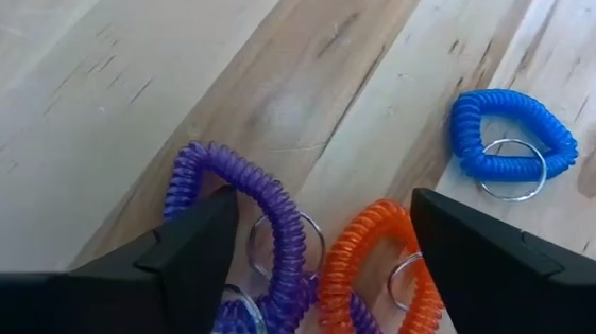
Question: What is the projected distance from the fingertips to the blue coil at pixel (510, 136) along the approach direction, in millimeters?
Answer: 38

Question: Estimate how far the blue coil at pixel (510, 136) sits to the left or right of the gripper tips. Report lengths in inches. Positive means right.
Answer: +3

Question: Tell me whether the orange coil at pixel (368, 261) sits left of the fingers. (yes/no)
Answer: no

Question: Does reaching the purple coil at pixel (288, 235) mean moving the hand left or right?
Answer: left

